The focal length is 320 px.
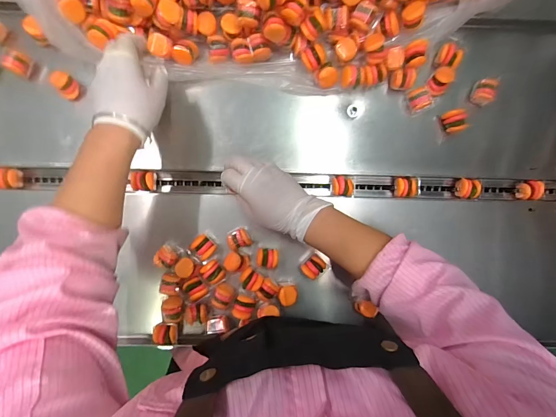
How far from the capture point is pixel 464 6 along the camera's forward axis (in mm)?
454

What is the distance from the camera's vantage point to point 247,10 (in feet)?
1.444

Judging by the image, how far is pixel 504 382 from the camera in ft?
0.834

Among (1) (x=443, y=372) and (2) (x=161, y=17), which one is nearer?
(1) (x=443, y=372)

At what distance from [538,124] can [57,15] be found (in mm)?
889

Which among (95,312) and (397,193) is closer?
(95,312)

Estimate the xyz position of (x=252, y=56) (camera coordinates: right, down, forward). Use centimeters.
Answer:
(-3.6, -21.2, 47.4)

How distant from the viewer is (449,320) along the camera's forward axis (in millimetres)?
327

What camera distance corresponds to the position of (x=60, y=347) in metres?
0.280

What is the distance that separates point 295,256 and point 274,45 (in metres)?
0.313

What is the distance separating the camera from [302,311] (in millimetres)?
509

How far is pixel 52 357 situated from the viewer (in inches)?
10.44

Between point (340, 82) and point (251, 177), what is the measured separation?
0.678 feet

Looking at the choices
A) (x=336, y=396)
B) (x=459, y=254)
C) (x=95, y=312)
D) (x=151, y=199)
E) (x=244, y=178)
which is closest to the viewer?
(x=336, y=396)

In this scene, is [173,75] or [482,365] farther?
[173,75]

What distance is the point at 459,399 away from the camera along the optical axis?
0.238 meters

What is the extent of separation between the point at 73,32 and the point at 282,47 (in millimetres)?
273

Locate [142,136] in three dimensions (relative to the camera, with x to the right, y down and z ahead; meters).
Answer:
(-0.156, -0.081, 0.385)

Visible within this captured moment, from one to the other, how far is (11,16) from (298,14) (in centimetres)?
42.0

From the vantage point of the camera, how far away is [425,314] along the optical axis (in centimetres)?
35.2

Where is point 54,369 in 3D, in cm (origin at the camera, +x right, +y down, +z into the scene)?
(-17.9, 13.0, 25.8)

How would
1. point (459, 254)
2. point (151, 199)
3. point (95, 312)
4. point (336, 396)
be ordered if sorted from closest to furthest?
point (336, 396)
point (95, 312)
point (151, 199)
point (459, 254)

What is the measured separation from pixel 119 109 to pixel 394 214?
0.943m
